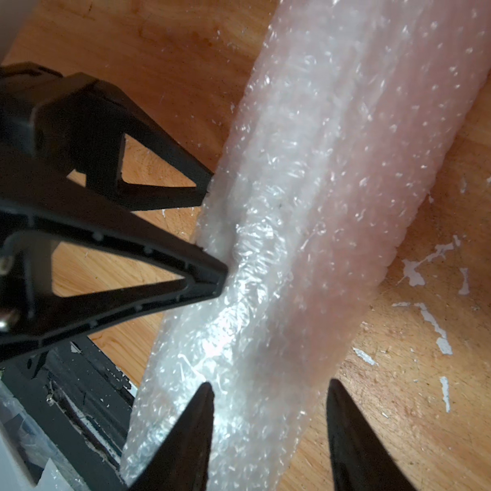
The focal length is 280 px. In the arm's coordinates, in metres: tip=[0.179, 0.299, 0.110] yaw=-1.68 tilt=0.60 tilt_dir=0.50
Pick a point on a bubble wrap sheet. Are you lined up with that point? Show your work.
Bubble wrap sheet: at (368, 77)
Spot straight below the gripper: (324, 324)
Offset right in the image: about 0.031 m
Offset up in the image: about 0.105 m
Image right, in the arm's axes = (cos(yaw), sin(yaw)) = (cos(-1.68), sin(-1.68)) = (-0.109, -0.994)
Image up, in the arm's axes = (-sin(yaw), cos(yaw)) = (0.994, -0.109)
Move = offset right * image right + offset up * image up = 0.031 * (-0.109, -0.994) + 0.105 * (0.994, -0.109) = (0.101, -0.042) m
Target = tip + move = (0.179, 0.299) + (0.101, -0.042) = (0.280, 0.257) m
Distance to move = sqrt(0.101^2 + (-0.042)^2) = 0.109 m
Lined up (within 0.02 m)? 0.109 >= 0.02, so no
